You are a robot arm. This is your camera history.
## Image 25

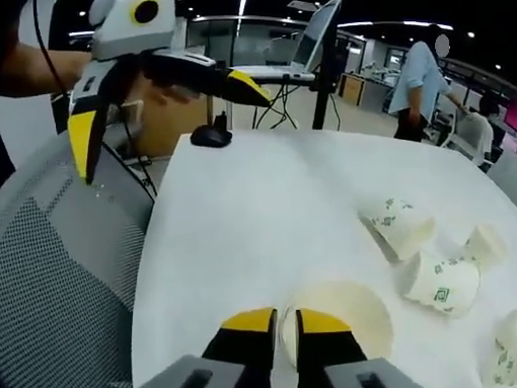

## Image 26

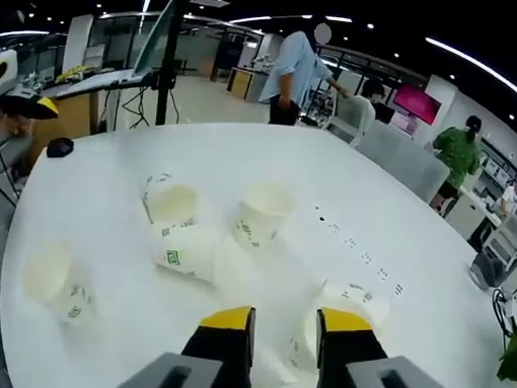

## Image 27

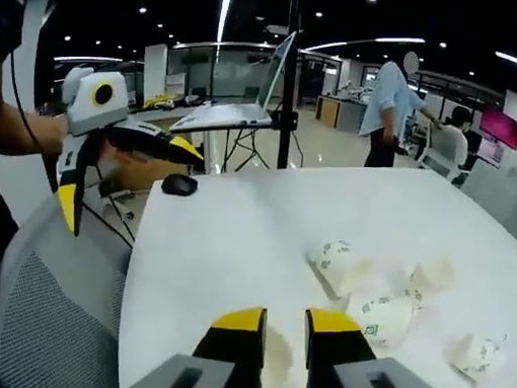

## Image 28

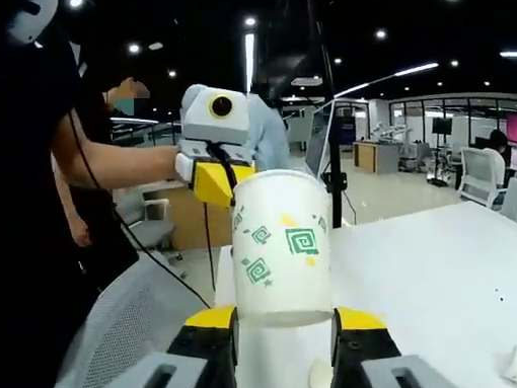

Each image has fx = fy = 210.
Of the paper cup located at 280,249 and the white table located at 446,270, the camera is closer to the paper cup.
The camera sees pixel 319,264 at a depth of 10 cm.
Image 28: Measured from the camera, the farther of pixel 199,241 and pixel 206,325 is pixel 199,241.
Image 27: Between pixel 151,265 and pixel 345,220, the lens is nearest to pixel 151,265.
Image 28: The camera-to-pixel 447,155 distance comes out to 362 cm.
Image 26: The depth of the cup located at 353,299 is 19 cm.
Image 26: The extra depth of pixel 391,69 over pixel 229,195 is 374 cm.
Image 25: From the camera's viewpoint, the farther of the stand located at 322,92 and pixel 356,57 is pixel 356,57.
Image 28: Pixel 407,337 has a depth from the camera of 22 cm.
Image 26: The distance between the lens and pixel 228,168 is 48 cm.
